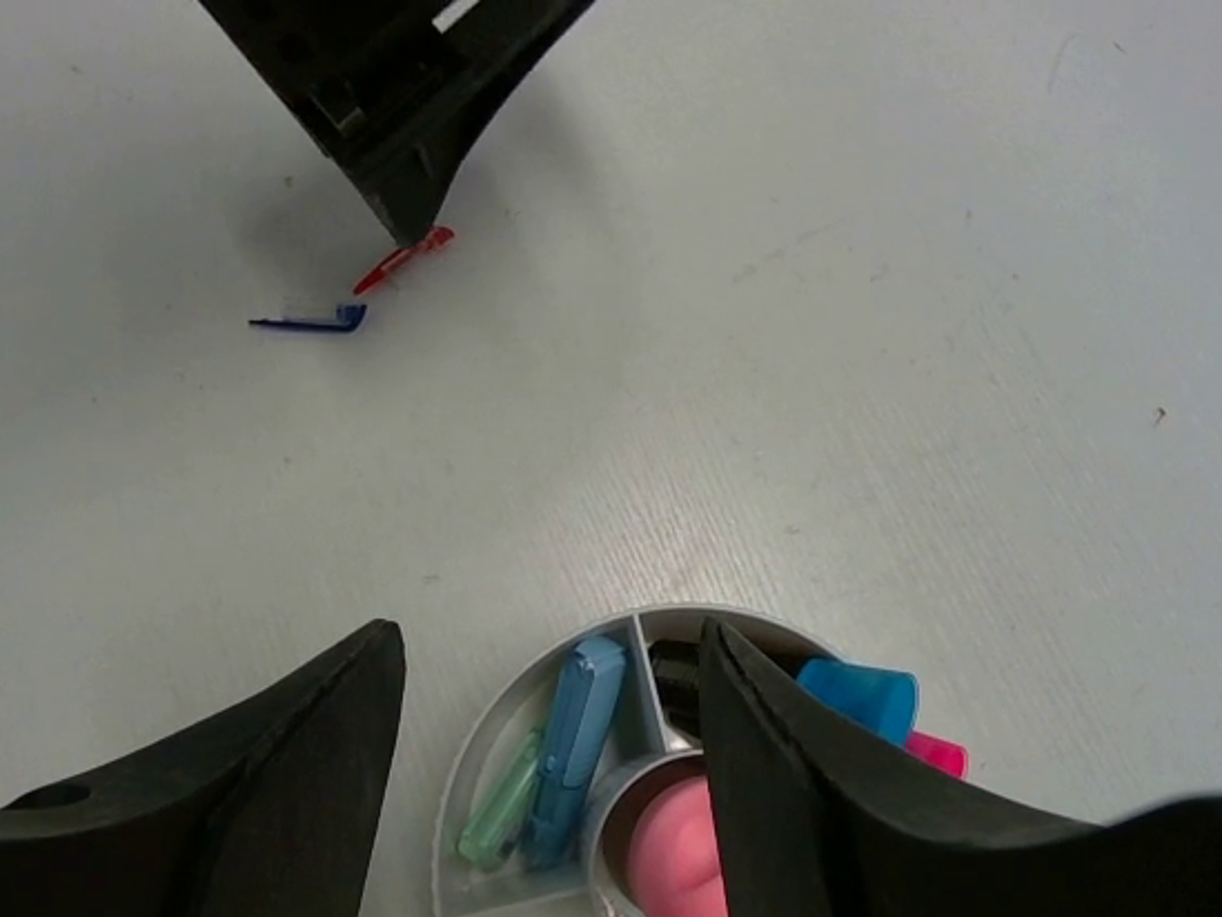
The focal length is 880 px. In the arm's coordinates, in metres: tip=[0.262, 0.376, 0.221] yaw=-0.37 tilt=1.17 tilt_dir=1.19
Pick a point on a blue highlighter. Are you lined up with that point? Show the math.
Blue highlighter: at (593, 673)
Spot straight below the gripper: (549, 718)
Error right in the picture ≈ 0.013 m
Error up in the picture ≈ 0.013 m
Picture right, in the arm's axes = (cos(yaw), sin(yaw)) = (cos(-0.37), sin(-0.37)) = (0.932, -0.362)
Picture up, in the arm's axes = (-sin(yaw), cos(yaw)) = (0.362, 0.932)
Move = error right × picture right + error up × picture up = 0.013 × (0.932, -0.362) + 0.013 × (0.362, 0.932) = (0.017, 0.007) m
New position = tip + move = (0.262, 0.376) + (0.017, 0.007) = (0.279, 0.383) m
Distance to move = √(0.017² + 0.007²) = 0.018 m
Lined up (within 0.02 m)? 0.018 < 0.02, so yes
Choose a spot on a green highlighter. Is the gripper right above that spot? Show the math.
Green highlighter: at (488, 840)
Spot straight below the gripper: (549, 718)
Error right in the picture ≈ -0.018 m
Error up in the picture ≈ -0.038 m
Picture right, in the arm's axes = (cos(yaw), sin(yaw)) = (cos(-0.37), sin(-0.37)) = (0.932, -0.362)
Picture up, in the arm's axes = (-sin(yaw), cos(yaw)) = (0.362, 0.932)
Move = error right × picture right + error up × picture up = -0.018 × (0.932, -0.362) + (-0.038) × (0.362, 0.932) = (-0.031, -0.029) m
New position = tip + move = (0.262, 0.376) + (-0.031, -0.029) = (0.231, 0.347) m
Distance to move = √((-0.031)² + (-0.029)²) = 0.042 m
Lined up (within 0.02 m)? 0.042 ≥ 0.02, so no
